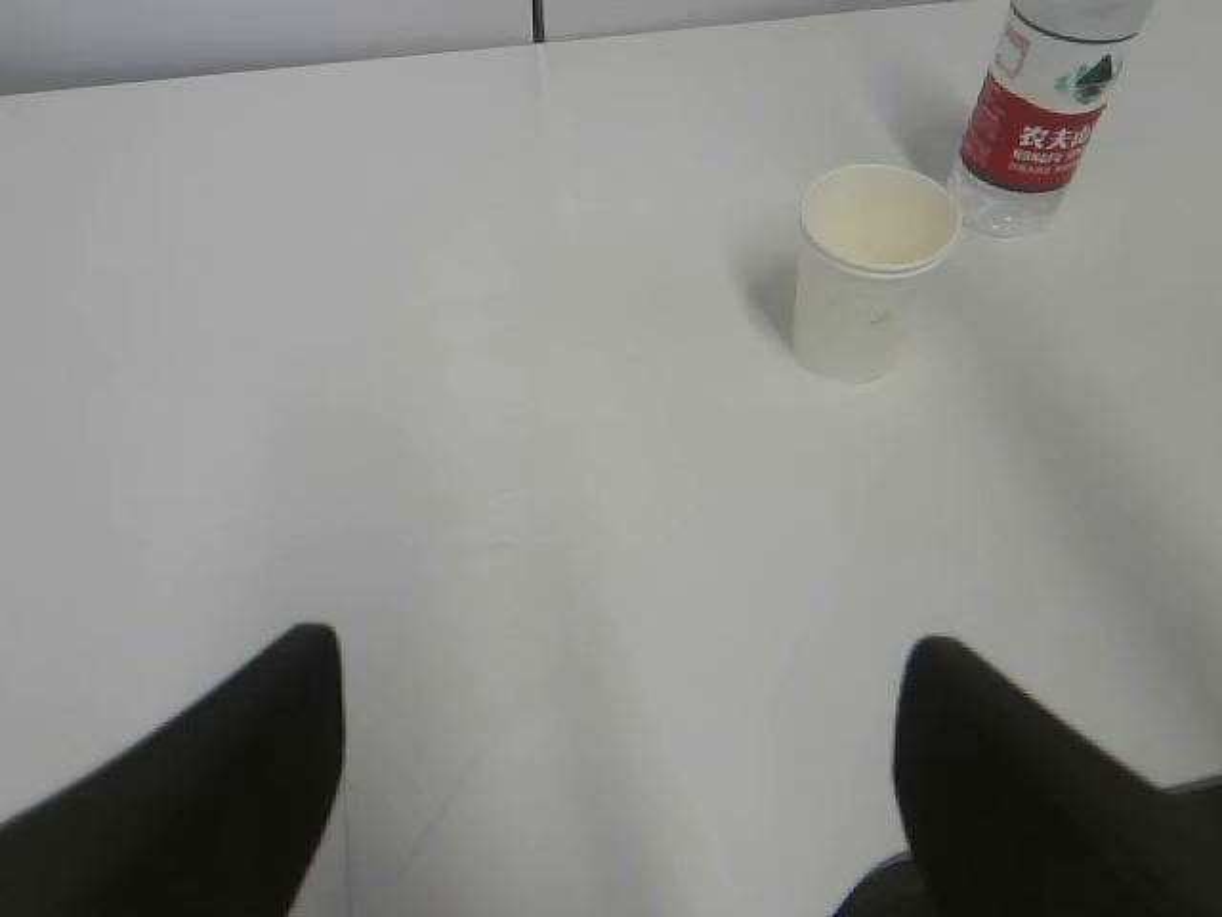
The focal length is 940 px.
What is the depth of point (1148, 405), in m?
0.448
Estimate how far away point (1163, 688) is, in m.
0.355
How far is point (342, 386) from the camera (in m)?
0.460
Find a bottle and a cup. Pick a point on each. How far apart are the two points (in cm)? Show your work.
Bottle: pixel (1058, 62), depth ≈ 45.5 cm
Cup: pixel (881, 224), depth ≈ 44.6 cm
Difference in the image plane ≈ 11.8 cm
Depth difference = 45.5 − 44.6 = 0.9 cm
Total distance = √(difference in the image plane² + depth difference²) = √(11.8² + 0.9²) = 11.8 cm
